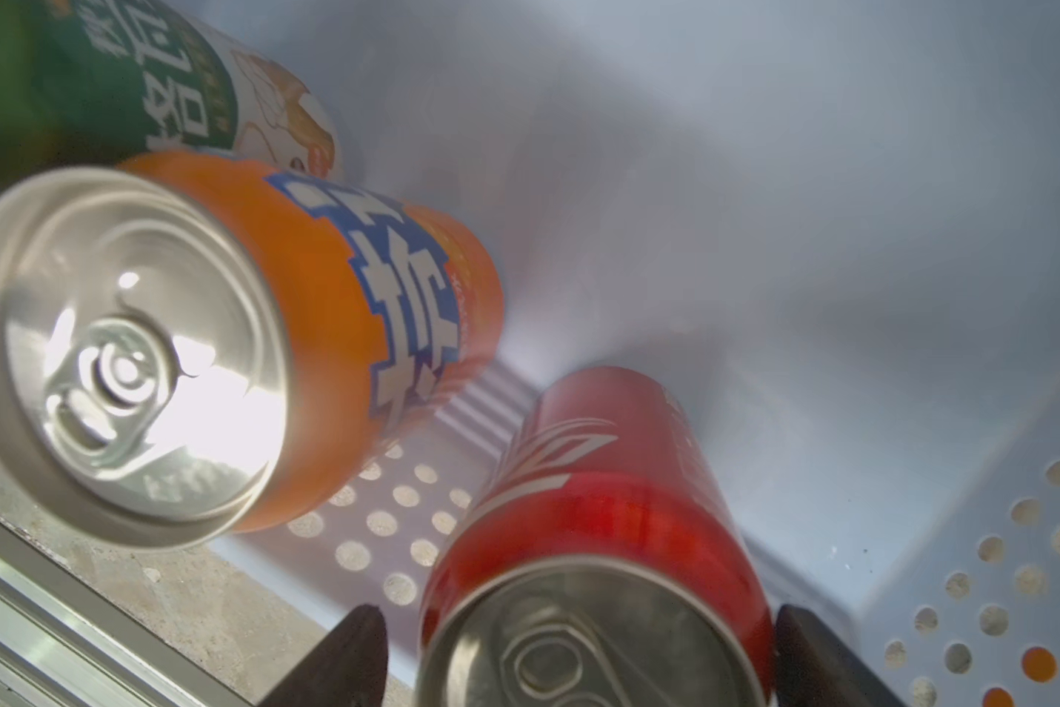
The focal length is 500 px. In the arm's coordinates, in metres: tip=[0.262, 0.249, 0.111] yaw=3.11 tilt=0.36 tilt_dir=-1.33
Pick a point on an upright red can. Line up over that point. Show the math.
Upright red can: pixel (605, 512)
Spot straight below the gripper: (581, 631)
Gap right in the image: about 0.004 m
Gap up in the image: about 0.027 m
Image right, in the arm's axes = (cos(yaw), sin(yaw)) = (cos(3.11), sin(3.11)) = (-1.000, 0.032)
Image up, in the arm's axes = (-sin(yaw), cos(yaw)) = (-0.032, -1.000)
Move = gap right * image right + gap up * image up = 0.004 * (-1.000, 0.032) + 0.027 * (-0.032, -1.000) = (-0.005, -0.027) m
Target = tip + move = (0.262, 0.249) + (-0.005, -0.027) = (0.257, 0.222) m
Distance to move = sqrt((-0.005)^2 + (-0.027)^2) = 0.027 m
Lined up already (within 0.02 m)? 0.027 >= 0.02, so no
